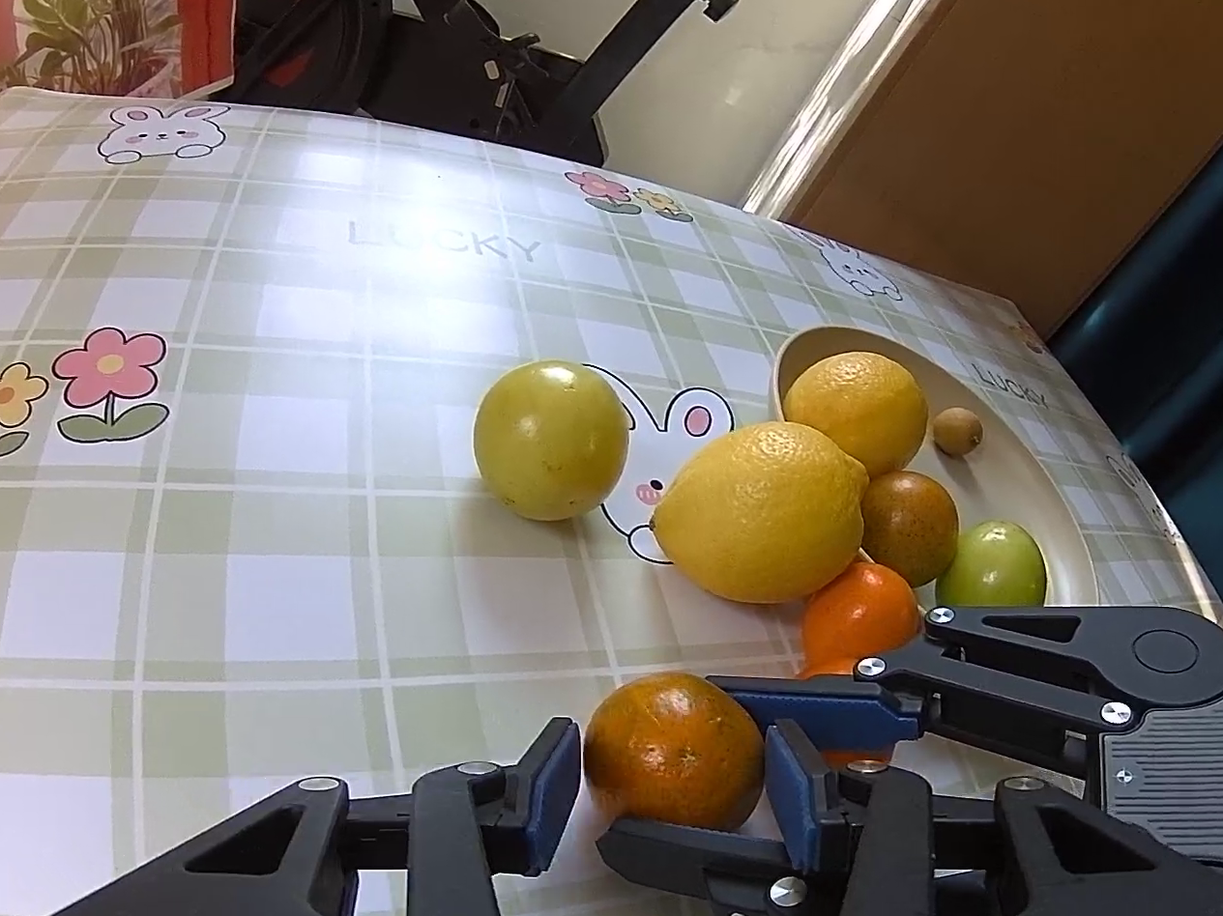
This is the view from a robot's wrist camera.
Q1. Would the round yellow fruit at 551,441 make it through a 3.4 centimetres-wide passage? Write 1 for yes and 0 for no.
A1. 0

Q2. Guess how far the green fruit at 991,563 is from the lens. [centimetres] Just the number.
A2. 24.8

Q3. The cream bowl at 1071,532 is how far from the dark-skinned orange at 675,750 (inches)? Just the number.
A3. 11.4

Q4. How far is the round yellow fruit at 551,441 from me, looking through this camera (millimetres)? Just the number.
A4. 192

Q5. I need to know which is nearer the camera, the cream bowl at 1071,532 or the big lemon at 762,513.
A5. big lemon

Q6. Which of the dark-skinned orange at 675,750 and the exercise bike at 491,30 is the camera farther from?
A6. exercise bike

